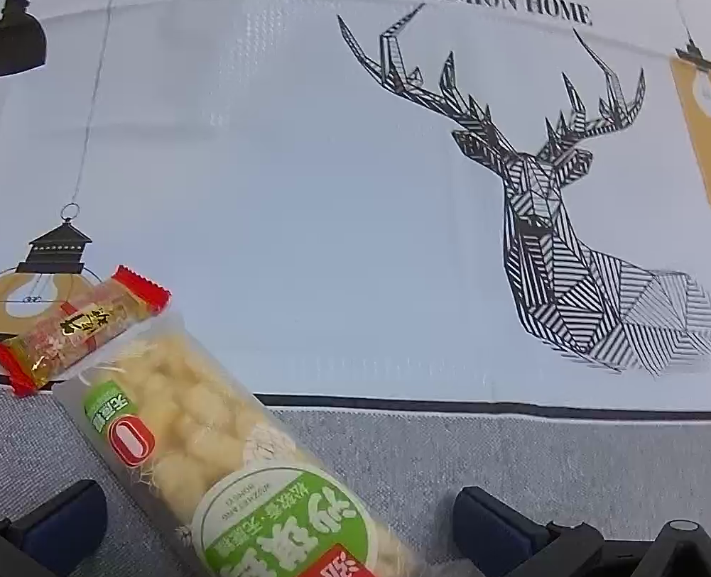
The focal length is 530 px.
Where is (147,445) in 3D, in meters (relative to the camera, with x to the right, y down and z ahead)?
(-0.049, 0.037, 0.115)

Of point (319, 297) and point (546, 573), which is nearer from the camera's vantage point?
point (546, 573)

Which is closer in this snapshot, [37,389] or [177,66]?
[37,389]

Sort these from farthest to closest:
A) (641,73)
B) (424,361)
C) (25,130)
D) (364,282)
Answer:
(641,73), (25,130), (364,282), (424,361)

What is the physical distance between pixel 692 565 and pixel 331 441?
110 mm

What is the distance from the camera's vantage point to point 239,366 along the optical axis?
173mm

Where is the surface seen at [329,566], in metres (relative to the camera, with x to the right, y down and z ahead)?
(-0.004, 0.056, 0.096)

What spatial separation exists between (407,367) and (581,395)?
69 millimetres

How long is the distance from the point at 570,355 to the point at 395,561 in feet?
0.427

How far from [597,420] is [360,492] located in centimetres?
9.7

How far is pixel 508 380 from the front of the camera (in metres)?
0.189

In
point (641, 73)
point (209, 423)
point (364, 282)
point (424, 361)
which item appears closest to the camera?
point (209, 423)

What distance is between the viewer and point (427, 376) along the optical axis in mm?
185

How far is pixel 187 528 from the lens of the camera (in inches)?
3.99

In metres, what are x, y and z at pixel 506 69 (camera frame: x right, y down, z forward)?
(0.083, -0.119, 0.261)

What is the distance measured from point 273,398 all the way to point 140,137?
15.5 cm

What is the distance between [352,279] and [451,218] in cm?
5.6

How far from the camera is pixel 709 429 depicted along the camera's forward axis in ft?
0.592

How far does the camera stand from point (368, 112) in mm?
248

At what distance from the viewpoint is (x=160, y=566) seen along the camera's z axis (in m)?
0.112

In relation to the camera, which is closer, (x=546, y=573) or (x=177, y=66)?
(x=546, y=573)

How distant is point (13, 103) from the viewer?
0.783 feet

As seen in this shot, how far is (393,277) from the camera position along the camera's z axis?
0.214m
